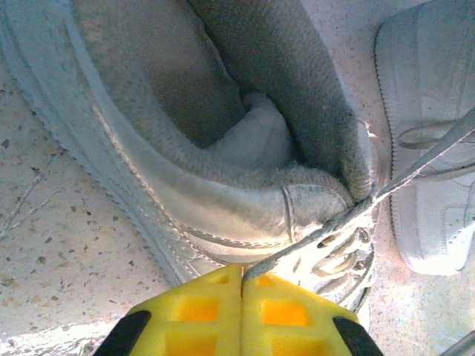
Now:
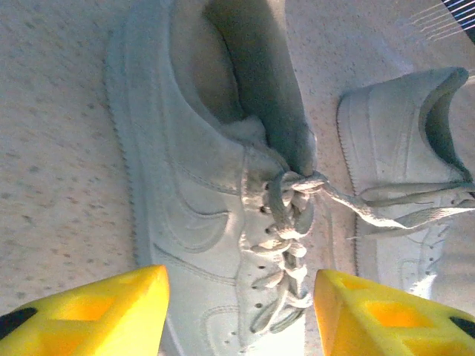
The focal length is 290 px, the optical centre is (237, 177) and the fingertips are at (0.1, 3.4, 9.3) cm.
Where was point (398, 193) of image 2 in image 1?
[448, 131]
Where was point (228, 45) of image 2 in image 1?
out of view
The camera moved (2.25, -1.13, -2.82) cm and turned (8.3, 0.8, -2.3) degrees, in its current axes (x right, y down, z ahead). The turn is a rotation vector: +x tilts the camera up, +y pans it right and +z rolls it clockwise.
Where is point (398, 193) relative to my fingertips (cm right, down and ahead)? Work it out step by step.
Same point in image 1: (448, 131)
Lens distortion: small
With the camera's turn undone = (448, 131) rotated by (-8.3, -0.8, 2.3) degrees = (441, 182)
Shift in x = 441 - 398 = 43 px
Pixels from centre = 441 - 237 = 204 px
Depth = (focal length * move right - pixels from centre * move ahead) / shift = (290 * 2.25 - 204 * (-2.82)) / 43 = (652.5 - (-575.28)) / 43 = 1227.78 / 43 = 28.6 cm
Right of the camera ~ 16.1 cm
Down from the camera ~ 1.6 cm
From the fingertips = (right, down, depth) - fingertips = (16.1, 1.6, 28.6) - (0.1, 3.4, 9.3) = (16.0, -1.8, 19.3) cm
Between the fingers? no
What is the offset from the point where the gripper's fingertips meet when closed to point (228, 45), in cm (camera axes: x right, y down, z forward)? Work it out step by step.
Same point in image 1: out of view, so can't triangulate
Depth ~ 16.5 cm
Right of the camera = (x - centre x) * depth / focal length = (228 - 237) * 16.5 / 290 = -0.5 cm
Down from the camera = (y - centre y) * depth / focal length = (45 - 177) * 16.5 / 290 = -7.5 cm
From the fingertips = (right, down, depth) - fingertips = (-0.5, -7.5, 16.5) - (0.1, 3.4, 9.3) = (-0.6, -10.9, 7.2) cm
Between the fingers? no
